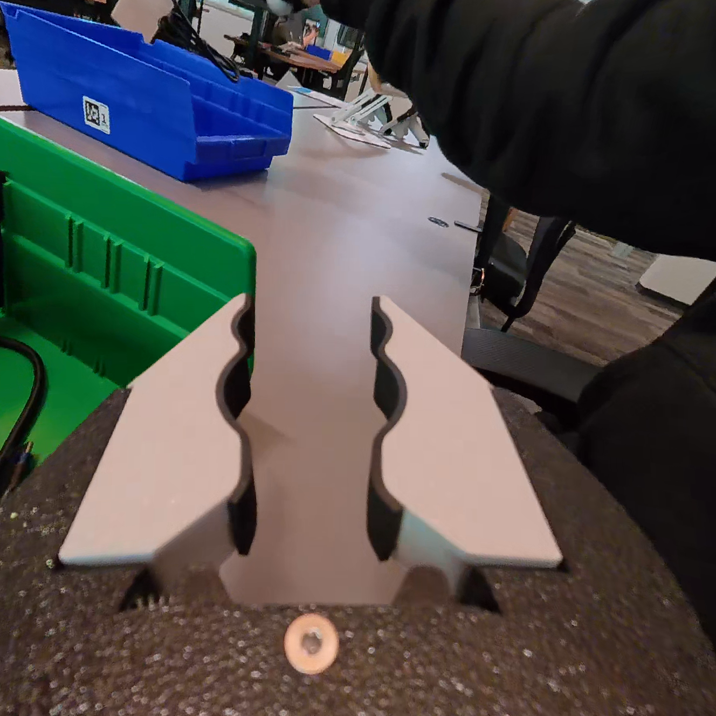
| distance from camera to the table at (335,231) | 50.6 cm |
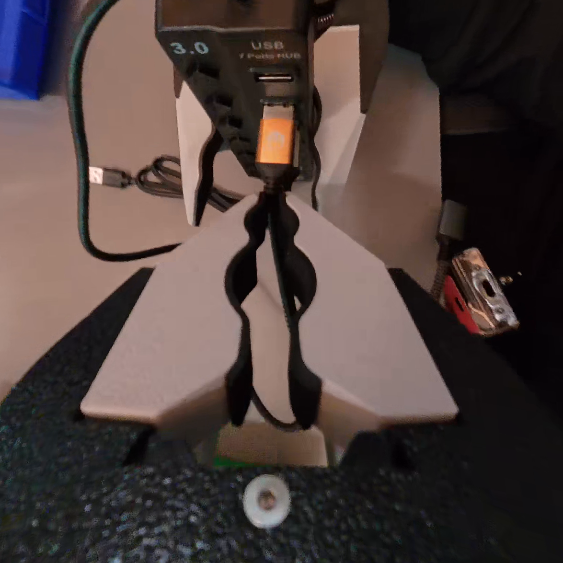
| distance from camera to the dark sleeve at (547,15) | 22.9 cm |
